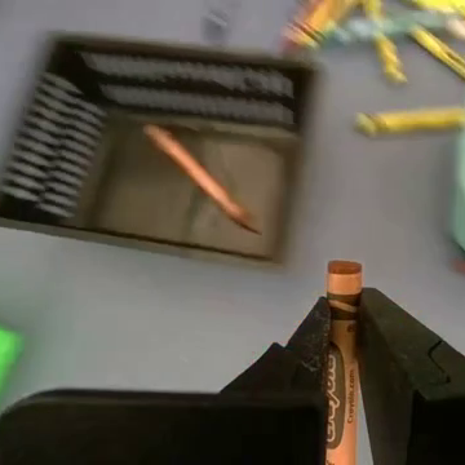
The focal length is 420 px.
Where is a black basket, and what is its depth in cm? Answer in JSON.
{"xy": [92, 186], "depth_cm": 26.0}
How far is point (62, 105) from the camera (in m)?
0.239
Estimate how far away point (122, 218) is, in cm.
25.4
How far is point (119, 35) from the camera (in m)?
0.294
